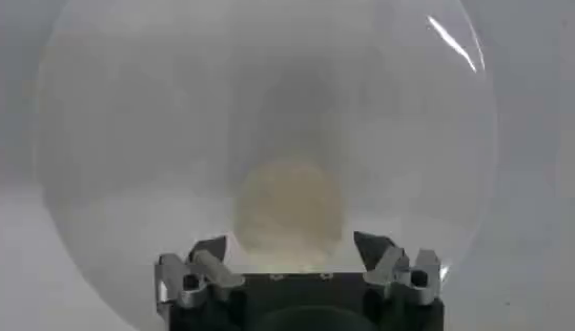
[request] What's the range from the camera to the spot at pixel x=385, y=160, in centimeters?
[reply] about 26.1 centimeters
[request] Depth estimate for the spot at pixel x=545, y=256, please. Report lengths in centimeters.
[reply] about 30.3 centimeters
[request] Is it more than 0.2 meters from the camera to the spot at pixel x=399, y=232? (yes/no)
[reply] yes
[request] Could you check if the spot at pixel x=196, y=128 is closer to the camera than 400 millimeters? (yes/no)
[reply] yes
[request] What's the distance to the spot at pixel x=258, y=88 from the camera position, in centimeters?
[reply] about 23.8 centimeters
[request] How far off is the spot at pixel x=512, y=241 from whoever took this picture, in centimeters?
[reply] about 29.5 centimeters
